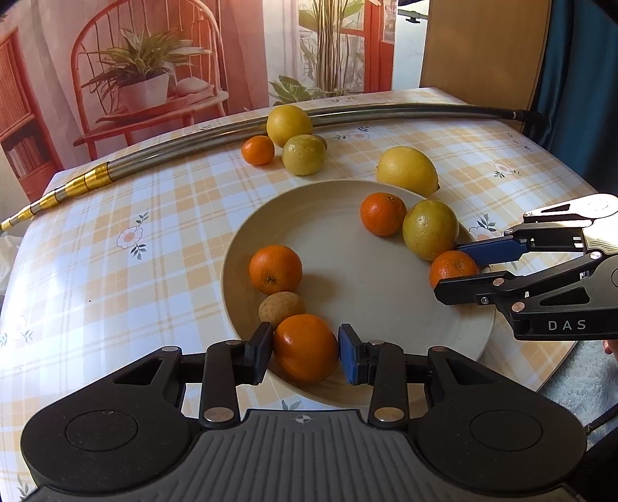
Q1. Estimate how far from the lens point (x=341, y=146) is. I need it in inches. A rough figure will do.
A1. 14 in.

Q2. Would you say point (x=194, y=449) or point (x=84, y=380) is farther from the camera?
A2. Point (x=84, y=380).

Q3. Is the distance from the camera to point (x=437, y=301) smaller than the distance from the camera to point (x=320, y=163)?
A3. Yep.

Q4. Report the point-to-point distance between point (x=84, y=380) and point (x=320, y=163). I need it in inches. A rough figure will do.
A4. 12 in.

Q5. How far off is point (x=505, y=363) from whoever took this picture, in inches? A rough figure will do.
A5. 7 in.

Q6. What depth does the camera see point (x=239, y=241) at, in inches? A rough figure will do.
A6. 8 in.

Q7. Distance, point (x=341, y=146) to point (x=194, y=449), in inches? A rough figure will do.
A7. 15 in.

